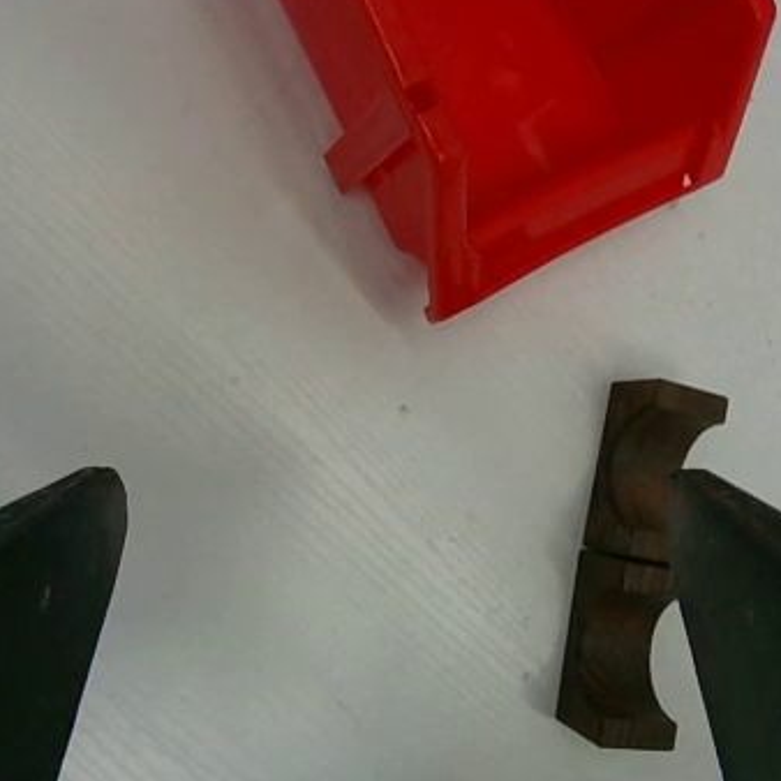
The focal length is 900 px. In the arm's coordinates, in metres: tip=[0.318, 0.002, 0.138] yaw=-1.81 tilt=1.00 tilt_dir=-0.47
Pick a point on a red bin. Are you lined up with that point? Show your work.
Red bin: at (491, 8)
Where the gripper would land if it went straight down: (250, 512)
Gap right in the picture ≈ 0.077 m
Gap up in the picture ≈ 0.173 m
Picture right, in the arm's axes = (cos(yaw), sin(yaw)) = (cos(-1.81), sin(-1.81)) = (-0.237, -0.972)
Picture up, in the arm's axes = (-sin(yaw), cos(yaw)) = (0.972, -0.237)
Move = gap right × picture right + gap up × picture up = 0.077 × (-0.237, -0.972) + 0.173 × (0.972, -0.237) = (0.150, -0.116) m
Target = tip + move = (0.318, 0.002) + (0.150, -0.116) = (0.468, -0.114) m
Length of the move = √(0.150² + (-0.116)²) = 0.190 m
Lined up (within 0.02 m)? 0.190 ≥ 0.02, so no
